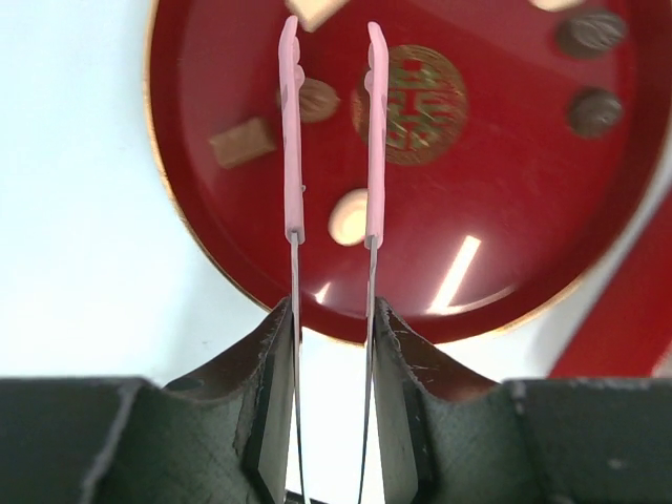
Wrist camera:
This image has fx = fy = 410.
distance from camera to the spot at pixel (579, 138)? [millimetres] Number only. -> 257
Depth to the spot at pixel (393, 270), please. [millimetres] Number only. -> 273
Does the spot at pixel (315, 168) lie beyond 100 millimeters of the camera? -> Yep.
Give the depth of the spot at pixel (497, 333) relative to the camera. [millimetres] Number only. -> 263
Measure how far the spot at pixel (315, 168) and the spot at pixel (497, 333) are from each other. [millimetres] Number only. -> 157
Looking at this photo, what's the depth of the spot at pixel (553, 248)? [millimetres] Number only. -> 271
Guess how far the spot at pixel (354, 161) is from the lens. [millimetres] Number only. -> 258
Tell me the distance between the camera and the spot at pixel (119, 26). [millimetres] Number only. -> 239
